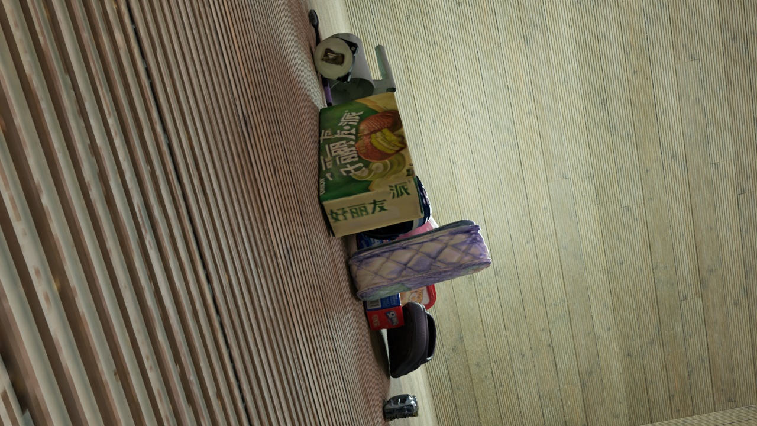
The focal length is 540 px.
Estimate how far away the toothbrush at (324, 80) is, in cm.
90.6
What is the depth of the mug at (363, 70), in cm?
96.2
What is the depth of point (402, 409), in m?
0.81
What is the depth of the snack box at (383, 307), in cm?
90.0
